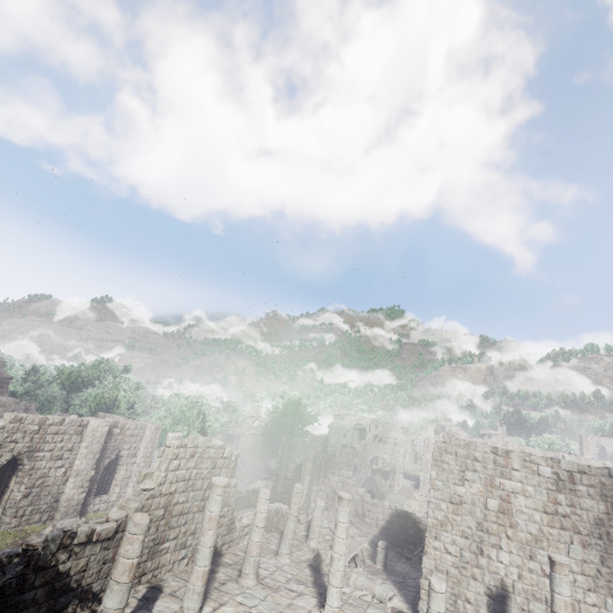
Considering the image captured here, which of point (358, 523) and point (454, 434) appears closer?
point (454, 434)

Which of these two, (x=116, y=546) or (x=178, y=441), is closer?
(x=116, y=546)

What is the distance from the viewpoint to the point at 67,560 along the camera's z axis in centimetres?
1034

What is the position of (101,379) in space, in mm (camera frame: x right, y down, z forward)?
(-26048, 9552, 46181)

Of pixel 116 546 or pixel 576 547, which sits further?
pixel 576 547

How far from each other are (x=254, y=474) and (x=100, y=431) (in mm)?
45414

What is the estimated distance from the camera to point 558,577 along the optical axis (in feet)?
35.7

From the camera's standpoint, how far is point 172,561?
1410 centimetres

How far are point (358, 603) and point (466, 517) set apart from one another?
18.1ft

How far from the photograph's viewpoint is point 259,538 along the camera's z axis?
14703 millimetres

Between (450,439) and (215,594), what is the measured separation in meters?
10.9

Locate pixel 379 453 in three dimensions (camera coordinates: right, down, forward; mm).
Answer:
(12832, 25976, 63104)

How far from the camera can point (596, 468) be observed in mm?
13693

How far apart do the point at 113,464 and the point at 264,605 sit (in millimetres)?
20260

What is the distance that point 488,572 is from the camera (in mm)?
13828

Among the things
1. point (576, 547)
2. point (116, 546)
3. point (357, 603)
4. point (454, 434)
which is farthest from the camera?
point (454, 434)

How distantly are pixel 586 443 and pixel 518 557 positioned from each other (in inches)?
3197

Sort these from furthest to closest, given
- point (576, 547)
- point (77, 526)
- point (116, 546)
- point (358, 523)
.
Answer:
point (358, 523)
point (576, 547)
point (116, 546)
point (77, 526)

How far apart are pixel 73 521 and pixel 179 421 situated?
2548cm

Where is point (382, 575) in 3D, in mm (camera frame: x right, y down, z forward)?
(3781, 13356, 17966)

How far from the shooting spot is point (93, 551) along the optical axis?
36.3 ft

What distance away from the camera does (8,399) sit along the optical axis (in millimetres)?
27787

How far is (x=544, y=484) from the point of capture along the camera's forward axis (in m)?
14.1
